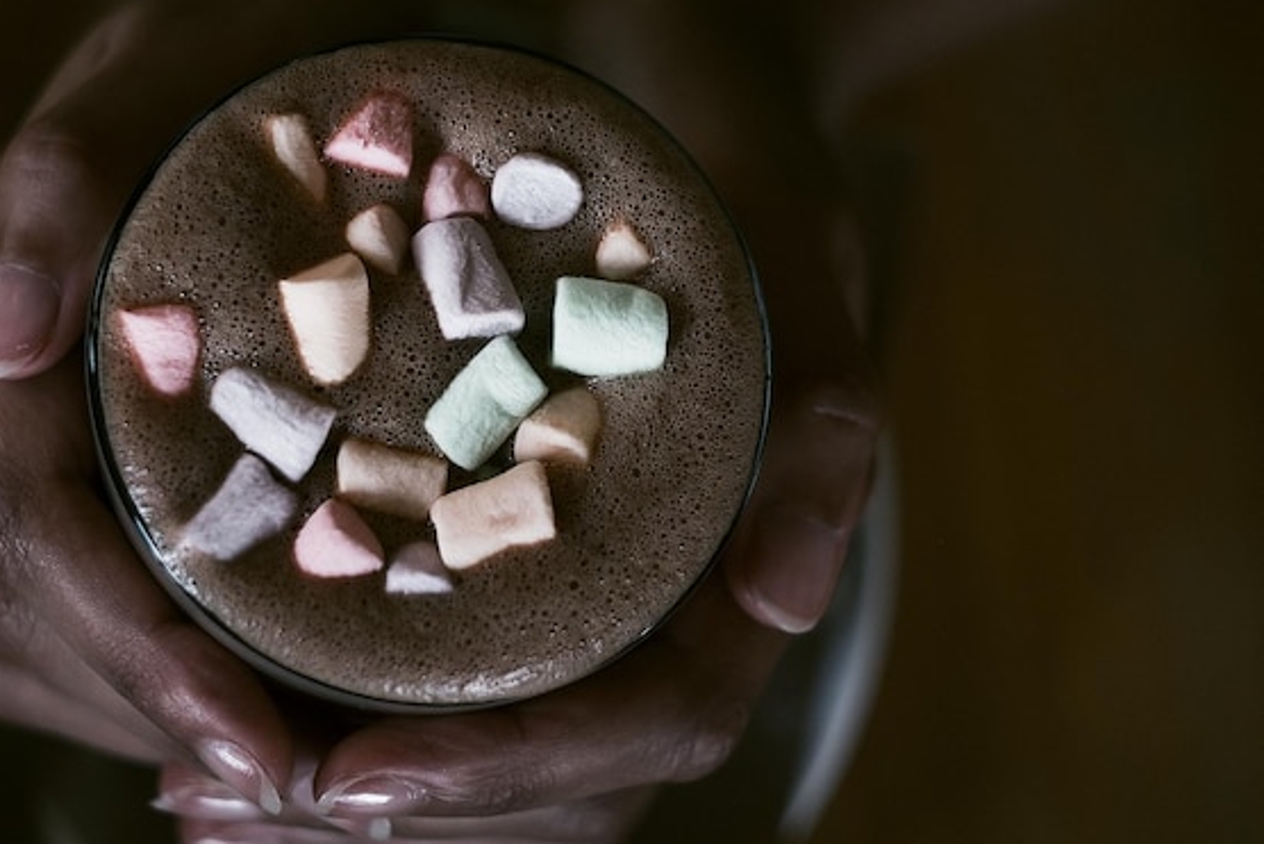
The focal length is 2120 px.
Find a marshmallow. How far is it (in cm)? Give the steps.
Location: (485, 403)
Edge pixels: (446, 453), (521, 353)
Apparent size = √((521 - 446)² + (453 - 353)²) = 125 px
Actual size ≈ 1.5 cm
Depth = focal length · actual size / apparent size = 2120 · 1.5 / 125 = 25.4 cm
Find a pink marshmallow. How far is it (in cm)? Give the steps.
Location: (467, 280)
Edge pixels: (430, 221), (499, 333)
Apparent size = √((499 - 430)² + (333 - 221)²) = 132 px
Actual size ≈ 1.6 cm
Depth = focal length · actual size / apparent size = 2120 · 1.6 / 132 = 25.7 cm
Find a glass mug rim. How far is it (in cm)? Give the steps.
Location: (137, 519)
Edge pixels: (144, 560), (703, 178)
Apparent size = √((703 - 144)² + (560 - 178)²) = 677 px
Actual size ≈ 8.3 cm
Depth = focal length · actual size / apparent size = 2120 · 8.3 / 677 = 26.0 cm
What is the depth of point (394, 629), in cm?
25.2
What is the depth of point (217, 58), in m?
0.340
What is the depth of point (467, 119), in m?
0.265
